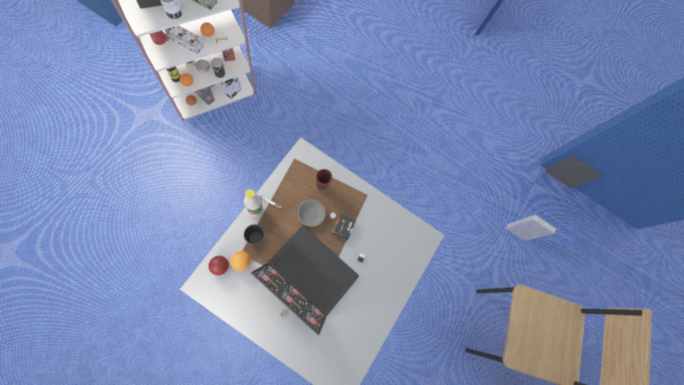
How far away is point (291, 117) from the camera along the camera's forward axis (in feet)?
8.582

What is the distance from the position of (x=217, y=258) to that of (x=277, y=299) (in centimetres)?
27.0

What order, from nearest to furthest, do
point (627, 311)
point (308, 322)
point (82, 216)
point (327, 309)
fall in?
point (308, 322), point (327, 309), point (627, 311), point (82, 216)

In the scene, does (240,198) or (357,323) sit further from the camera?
(240,198)

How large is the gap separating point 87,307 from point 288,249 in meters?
1.487

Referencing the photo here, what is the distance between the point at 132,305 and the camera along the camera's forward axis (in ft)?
7.008

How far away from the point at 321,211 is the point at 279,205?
0.173m

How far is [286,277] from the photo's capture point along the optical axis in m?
1.396

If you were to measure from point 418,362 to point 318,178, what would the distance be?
1467mm

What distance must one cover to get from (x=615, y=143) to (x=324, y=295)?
2062 mm

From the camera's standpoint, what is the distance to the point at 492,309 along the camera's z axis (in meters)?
2.429

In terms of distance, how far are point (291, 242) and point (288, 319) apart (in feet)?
0.941

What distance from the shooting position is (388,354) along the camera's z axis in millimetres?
2259

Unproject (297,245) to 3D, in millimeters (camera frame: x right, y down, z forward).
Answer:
(-175, 208, 1436)

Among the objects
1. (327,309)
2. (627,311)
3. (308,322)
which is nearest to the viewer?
(308,322)

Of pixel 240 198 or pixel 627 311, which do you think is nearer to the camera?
pixel 627 311

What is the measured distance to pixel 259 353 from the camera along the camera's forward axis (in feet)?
7.085

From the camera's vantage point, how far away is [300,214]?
4.825 feet

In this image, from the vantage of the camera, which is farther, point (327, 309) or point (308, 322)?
point (327, 309)

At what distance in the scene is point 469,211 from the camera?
2606 mm

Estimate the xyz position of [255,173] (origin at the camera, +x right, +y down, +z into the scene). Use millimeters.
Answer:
(-582, -131, 2463)

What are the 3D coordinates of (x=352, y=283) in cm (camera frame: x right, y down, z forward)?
(4.0, 35.2, 142.6)

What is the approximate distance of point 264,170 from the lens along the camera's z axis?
247.6 cm
